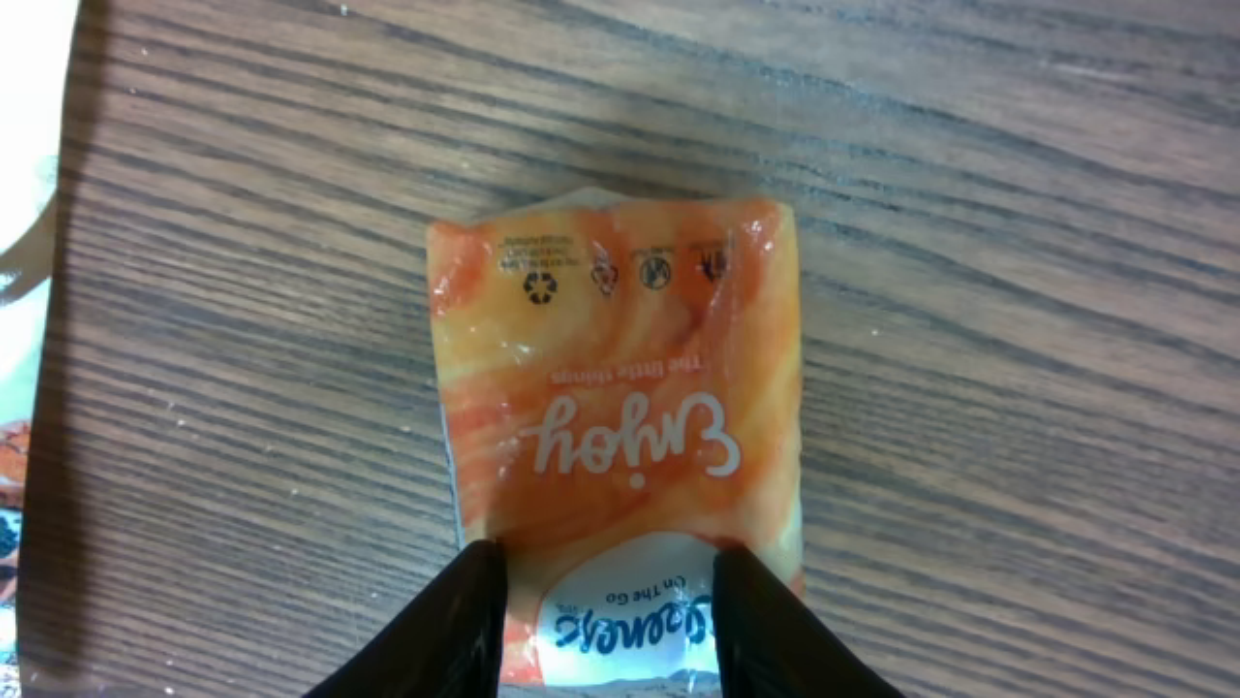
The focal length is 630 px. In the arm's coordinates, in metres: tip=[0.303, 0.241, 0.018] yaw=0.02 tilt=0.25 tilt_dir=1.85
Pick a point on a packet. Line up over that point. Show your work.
Packet: pixel (617, 303)
Spot straight below the gripper: (613, 577)
Gap right in the picture ≈ 0.001 m
Gap up in the picture ≈ 0.041 m
Picture right, in the arm's axes = (cos(yaw), sin(yaw)) = (cos(0.02), sin(0.02)) = (1.000, 0.020)
Picture up, in the arm's axes = (-sin(yaw), cos(yaw)) = (-0.020, 1.000)
Move = gap right × picture right + gap up × picture up = 0.001 × (1.000, 0.020) + 0.041 × (-0.020, 1.000) = (0.000, 0.041) m
Goal = tip + move = (0.303, 0.241) + (0.000, 0.041) = (0.303, 0.282) m
Distance to move = √(0.000² + 0.041²) = 0.041 m
Lined up before moving (within 0.02 m)? 0.041 ≥ 0.02, so no
